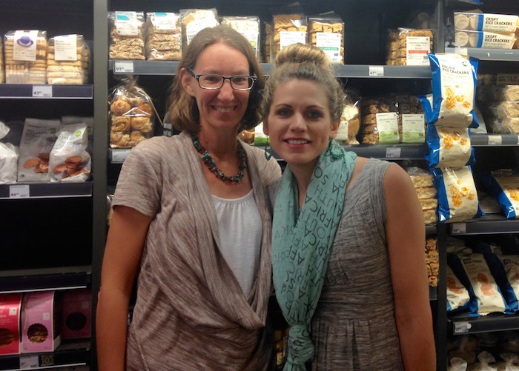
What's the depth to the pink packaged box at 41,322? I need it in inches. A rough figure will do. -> 60 in, roughly.
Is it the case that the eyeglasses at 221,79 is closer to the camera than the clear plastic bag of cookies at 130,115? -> yes
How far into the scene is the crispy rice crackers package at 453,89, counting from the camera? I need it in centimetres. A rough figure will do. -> I'd say 163 cm.
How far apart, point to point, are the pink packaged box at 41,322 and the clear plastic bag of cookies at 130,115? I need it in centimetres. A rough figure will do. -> Around 62 cm.
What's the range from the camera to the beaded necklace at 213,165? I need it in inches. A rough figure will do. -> 49 in.
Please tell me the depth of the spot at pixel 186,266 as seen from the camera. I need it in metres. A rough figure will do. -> That's 1.14 m.
